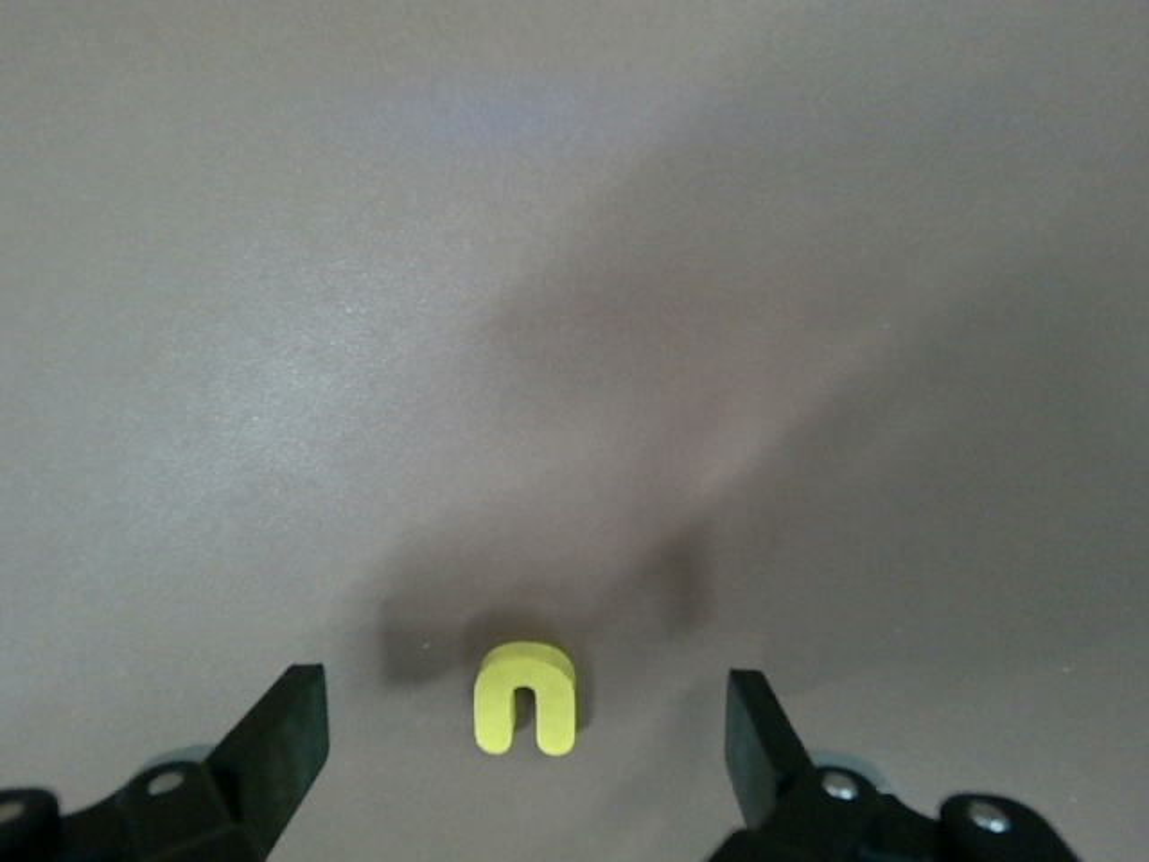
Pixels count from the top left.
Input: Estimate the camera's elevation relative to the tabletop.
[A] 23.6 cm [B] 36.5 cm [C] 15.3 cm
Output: C
